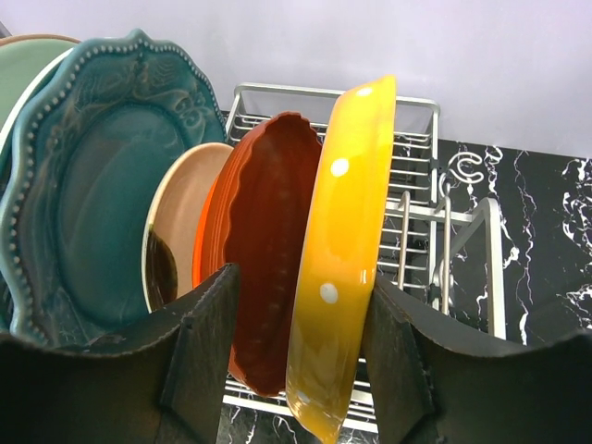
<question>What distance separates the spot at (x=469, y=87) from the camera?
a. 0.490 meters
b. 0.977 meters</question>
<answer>a</answer>
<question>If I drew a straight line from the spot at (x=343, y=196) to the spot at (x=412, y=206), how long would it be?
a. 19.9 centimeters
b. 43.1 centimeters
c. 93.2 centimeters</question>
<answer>a</answer>
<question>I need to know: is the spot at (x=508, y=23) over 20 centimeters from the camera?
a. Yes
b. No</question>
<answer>a</answer>
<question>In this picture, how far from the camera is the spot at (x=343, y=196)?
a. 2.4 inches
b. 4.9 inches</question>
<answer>b</answer>
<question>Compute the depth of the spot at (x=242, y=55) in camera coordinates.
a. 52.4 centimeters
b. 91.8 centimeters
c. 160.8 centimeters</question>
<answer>a</answer>
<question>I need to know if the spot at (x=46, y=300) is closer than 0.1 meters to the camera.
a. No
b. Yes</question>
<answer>a</answer>
